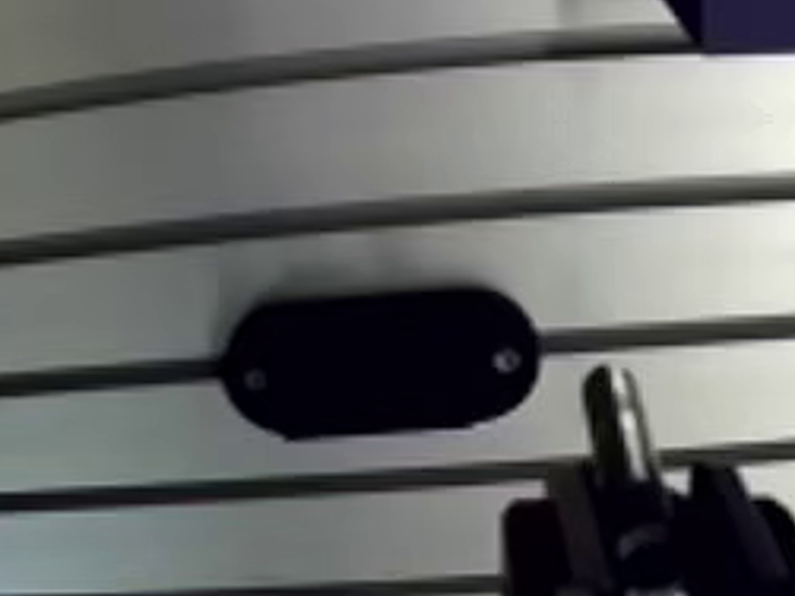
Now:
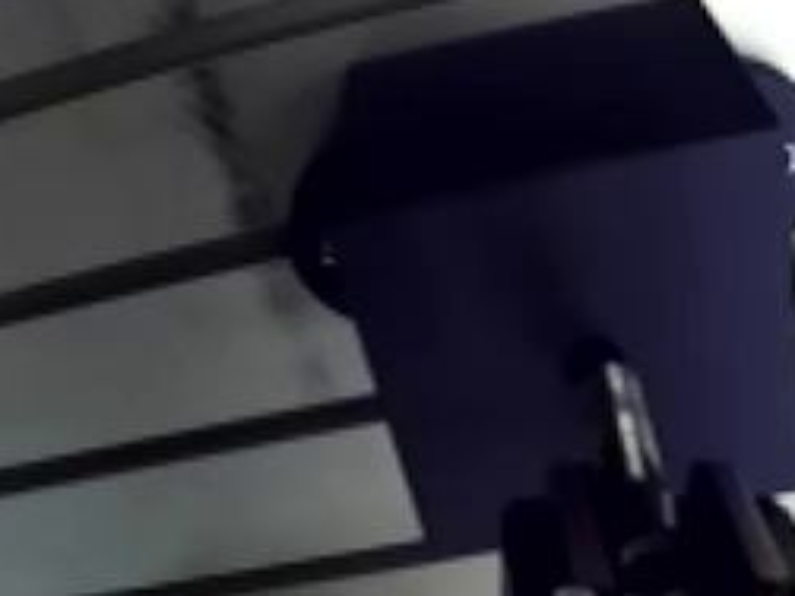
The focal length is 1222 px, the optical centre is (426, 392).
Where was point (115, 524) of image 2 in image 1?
[346, 131]
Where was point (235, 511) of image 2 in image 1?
[458, 131]
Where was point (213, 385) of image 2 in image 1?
out of view
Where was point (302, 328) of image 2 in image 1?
out of view
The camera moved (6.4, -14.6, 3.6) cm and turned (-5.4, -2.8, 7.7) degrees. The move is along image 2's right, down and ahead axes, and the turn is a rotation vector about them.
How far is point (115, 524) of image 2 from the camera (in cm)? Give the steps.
In image 1: (346, 131)
Lens distortion: too large to triangulate
Estimated depth ~ 32.2 cm
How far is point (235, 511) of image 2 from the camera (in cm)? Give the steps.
In image 1: (458, 131)
Lens distortion: small
With the camera's turn undone = (458, 131) rotated by (5.4, 2.8, -7.7) degrees = (475, 1)
Parallax in y = 1 - 511 = -510 px
Pixels from centre = 1 - 392 = -391 px
Depth = (focal length * move down - pixels from centre * move ahead) / parallax = (1222 * (-14.6) - (-391) * 3.6) / (-510) = (-17841.2 - (-1407.6)) / (-510) = -16433.6 / (-510) = 32.2 cm
